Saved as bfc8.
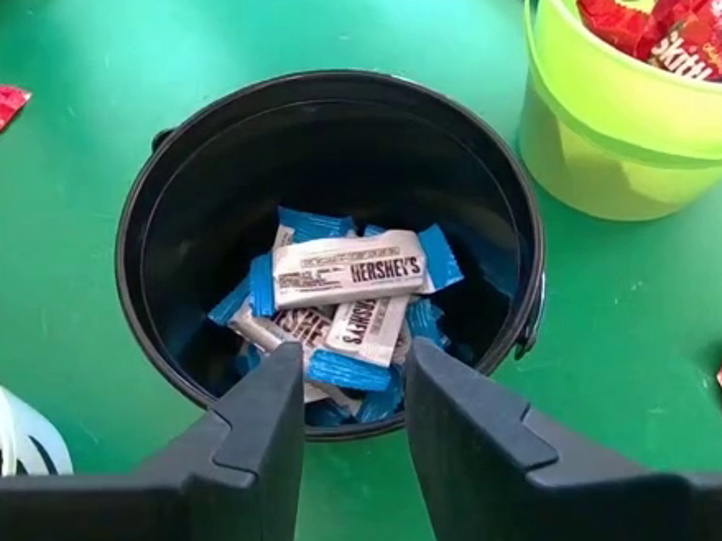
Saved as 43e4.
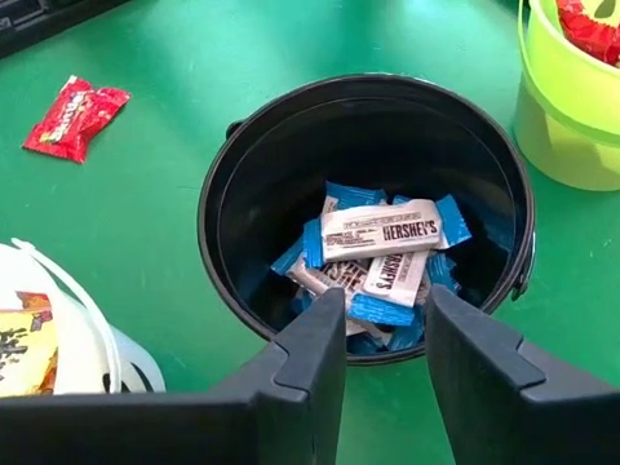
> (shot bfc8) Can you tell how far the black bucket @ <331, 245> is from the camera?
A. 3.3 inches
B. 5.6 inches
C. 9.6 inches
C. 9.6 inches
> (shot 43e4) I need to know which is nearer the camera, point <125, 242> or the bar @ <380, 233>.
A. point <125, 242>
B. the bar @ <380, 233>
B. the bar @ <380, 233>
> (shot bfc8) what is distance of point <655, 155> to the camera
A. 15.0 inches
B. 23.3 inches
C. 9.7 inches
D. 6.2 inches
C. 9.7 inches
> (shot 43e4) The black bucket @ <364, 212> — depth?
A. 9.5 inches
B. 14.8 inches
A. 9.5 inches
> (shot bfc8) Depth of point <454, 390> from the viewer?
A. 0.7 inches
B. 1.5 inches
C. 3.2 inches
C. 3.2 inches
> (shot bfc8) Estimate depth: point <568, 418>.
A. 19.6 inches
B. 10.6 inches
B. 10.6 inches
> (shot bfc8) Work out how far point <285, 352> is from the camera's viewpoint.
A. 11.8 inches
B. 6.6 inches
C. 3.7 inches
C. 3.7 inches
